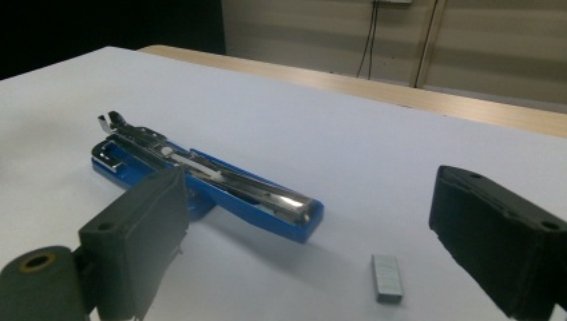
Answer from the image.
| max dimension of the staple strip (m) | 0.025 |
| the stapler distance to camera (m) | 0.190 |
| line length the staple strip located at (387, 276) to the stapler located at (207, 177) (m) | 0.122 |
